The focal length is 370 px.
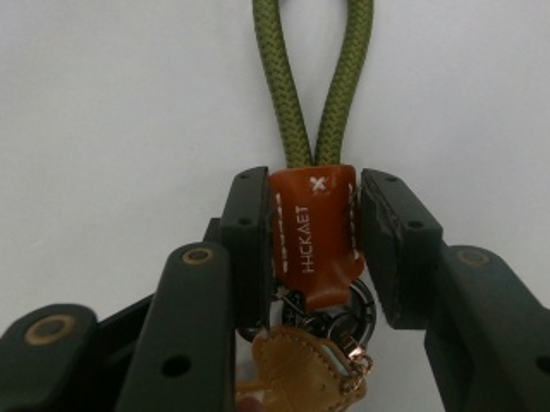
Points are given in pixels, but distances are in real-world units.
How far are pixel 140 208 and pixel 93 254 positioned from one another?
20mm

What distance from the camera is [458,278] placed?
0.066m

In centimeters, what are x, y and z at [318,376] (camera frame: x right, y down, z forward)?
(1.1, 4.1, 8.9)

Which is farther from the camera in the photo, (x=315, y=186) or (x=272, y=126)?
(x=272, y=126)

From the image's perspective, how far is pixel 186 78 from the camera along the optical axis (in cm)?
11.0

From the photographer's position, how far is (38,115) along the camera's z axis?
0.362ft

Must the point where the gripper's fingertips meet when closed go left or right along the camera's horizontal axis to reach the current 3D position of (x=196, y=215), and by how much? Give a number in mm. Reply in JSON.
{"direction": "left", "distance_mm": 33}

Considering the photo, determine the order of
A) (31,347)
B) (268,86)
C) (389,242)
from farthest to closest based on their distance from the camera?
(268,86) > (389,242) > (31,347)

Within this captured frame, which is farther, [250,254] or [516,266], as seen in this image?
[516,266]

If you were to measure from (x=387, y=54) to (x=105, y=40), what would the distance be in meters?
0.082

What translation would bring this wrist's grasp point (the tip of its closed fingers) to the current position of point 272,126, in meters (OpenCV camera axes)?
(-0.010, -0.019, 0.003)

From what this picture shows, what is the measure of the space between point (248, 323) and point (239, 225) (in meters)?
0.021

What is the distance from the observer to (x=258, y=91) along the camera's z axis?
0.360 feet

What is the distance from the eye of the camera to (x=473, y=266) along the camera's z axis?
0.069 m

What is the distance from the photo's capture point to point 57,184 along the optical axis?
112 mm

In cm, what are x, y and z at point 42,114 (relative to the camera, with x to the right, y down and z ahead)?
(-6.7, -2.7, 11.0)

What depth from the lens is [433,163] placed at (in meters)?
0.112

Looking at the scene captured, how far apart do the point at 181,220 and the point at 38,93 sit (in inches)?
2.14

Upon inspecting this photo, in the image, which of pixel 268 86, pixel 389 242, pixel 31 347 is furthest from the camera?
pixel 268 86

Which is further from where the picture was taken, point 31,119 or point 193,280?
point 31,119

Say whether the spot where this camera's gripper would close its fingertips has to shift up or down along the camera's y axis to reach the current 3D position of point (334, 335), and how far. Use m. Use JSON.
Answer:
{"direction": "down", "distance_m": 0.037}

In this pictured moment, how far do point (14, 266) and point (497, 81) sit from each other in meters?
0.155

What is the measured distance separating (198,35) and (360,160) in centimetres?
6.0

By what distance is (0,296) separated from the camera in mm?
114

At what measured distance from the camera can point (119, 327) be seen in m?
0.067

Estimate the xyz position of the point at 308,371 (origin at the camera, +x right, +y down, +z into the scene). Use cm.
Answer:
(0.8, 4.0, 8.9)

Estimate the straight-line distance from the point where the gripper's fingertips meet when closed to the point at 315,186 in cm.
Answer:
1.7
